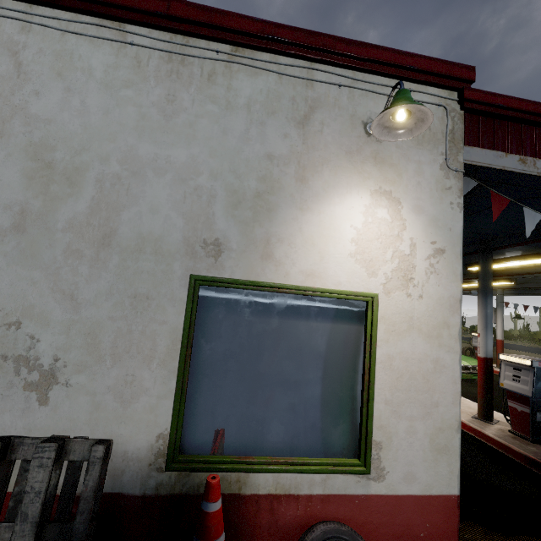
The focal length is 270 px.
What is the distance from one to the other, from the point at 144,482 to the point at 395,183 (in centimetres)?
346

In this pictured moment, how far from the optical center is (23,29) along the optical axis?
238cm

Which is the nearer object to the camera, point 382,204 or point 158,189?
point 158,189

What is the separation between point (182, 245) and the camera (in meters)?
2.37

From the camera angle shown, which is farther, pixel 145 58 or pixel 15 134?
pixel 145 58

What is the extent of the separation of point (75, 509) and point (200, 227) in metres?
2.39

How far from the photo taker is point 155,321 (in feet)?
7.48

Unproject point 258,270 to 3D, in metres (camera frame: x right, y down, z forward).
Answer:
(-0.11, 0.00, 2.44)

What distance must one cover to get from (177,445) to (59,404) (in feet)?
3.19

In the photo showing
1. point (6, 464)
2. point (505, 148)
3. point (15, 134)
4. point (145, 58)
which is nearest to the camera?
point (6, 464)

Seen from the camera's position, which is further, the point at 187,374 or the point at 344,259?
the point at 344,259

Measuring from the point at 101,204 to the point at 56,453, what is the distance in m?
1.93

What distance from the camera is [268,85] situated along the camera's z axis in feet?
8.66

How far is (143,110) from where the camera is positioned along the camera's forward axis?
245cm

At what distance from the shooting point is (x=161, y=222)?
2.37 metres

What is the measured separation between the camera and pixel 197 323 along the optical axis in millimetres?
2375

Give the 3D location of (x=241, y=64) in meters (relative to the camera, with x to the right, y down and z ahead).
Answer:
(-0.28, -1.99, 2.62)

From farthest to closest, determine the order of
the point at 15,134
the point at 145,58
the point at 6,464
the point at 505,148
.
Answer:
the point at 505,148, the point at 145,58, the point at 15,134, the point at 6,464

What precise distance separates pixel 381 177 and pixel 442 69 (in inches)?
53.6

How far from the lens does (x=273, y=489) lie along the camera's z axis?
7.44ft

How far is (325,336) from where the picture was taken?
2.52m

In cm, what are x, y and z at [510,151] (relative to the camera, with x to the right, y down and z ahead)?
(264, -130, 297)

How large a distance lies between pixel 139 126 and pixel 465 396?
1092cm
